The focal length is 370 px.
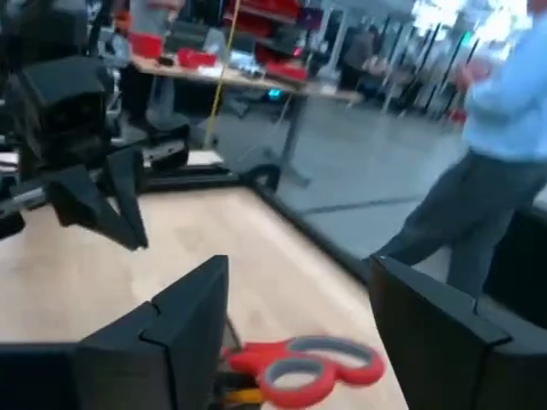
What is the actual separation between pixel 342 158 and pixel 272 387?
371.9 cm

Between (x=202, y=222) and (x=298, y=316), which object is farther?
(x=202, y=222)

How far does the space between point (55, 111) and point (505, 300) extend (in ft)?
8.229

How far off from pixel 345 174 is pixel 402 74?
1954 mm

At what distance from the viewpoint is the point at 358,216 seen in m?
2.708

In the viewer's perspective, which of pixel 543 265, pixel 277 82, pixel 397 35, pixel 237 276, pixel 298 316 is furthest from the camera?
pixel 397 35

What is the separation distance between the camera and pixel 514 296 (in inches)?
83.89

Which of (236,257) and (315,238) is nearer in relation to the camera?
(236,257)

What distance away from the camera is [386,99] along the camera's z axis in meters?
4.636

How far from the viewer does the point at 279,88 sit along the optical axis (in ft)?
8.057

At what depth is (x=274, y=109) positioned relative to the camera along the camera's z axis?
14.143 feet

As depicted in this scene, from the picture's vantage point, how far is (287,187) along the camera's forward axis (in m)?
2.830

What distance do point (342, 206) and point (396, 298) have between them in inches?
107.93

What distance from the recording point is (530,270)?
2.048 meters

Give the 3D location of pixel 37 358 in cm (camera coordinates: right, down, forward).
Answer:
(-2.3, 1.5, 3.4)

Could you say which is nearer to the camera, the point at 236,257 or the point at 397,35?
the point at 236,257

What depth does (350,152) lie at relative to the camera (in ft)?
13.409

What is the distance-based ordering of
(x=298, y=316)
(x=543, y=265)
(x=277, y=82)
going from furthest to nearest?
(x=277, y=82)
(x=543, y=265)
(x=298, y=316)

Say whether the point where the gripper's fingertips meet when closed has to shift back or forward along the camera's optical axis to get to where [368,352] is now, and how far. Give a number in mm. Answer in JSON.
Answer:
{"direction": "forward", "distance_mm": 103}

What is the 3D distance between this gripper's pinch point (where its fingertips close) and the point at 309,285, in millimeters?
415

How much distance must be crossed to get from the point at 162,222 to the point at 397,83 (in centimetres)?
459.2

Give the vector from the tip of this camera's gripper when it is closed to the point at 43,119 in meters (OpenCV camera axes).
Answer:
(-0.168, -0.079, 0.142)

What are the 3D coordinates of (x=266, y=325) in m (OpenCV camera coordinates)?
(-0.009, 0.139, 0.427)

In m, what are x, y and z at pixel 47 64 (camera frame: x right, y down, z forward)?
(-0.161, -0.100, 0.255)

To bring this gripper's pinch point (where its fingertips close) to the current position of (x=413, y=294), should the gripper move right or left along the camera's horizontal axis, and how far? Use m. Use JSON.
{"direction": "right", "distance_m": 0.022}

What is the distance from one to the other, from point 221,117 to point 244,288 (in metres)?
3.498

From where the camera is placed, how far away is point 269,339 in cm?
40.7
